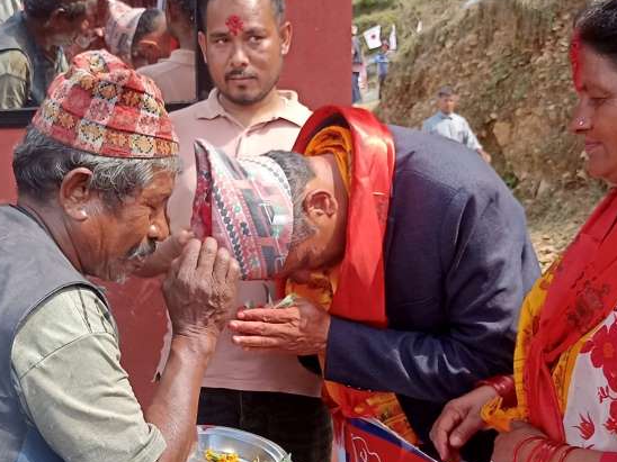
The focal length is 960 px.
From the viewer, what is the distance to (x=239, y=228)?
2.65 m

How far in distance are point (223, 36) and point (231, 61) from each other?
9cm

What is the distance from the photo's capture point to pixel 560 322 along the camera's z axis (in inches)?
86.6

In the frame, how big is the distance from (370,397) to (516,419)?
0.54 metres

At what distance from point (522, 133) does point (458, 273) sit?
14.3m

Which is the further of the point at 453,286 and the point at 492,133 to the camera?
the point at 492,133

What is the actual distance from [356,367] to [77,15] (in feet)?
5.78

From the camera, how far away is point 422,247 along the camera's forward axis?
263 centimetres

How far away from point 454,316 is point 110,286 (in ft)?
4.95

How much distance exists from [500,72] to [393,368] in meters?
15.3

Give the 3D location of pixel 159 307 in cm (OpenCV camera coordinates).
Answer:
(-58, 30, 368)

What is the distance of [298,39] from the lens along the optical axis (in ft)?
12.4

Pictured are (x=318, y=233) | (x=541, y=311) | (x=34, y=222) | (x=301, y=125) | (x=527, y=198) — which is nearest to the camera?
(x=34, y=222)

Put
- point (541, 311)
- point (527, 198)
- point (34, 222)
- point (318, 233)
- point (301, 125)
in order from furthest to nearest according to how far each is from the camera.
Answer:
point (527, 198)
point (301, 125)
point (318, 233)
point (541, 311)
point (34, 222)

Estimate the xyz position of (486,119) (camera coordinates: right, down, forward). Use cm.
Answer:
(311, -195, 1739)

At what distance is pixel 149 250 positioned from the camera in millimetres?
2224

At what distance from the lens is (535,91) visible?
1649 centimetres

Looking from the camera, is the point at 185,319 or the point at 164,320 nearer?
the point at 185,319

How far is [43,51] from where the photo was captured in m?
3.49

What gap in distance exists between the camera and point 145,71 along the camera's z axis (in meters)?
3.65

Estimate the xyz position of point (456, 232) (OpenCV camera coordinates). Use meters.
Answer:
(0.39, 0.00, 2.60)

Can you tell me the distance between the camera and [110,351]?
1.69 meters

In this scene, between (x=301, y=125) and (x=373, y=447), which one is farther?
(x=301, y=125)
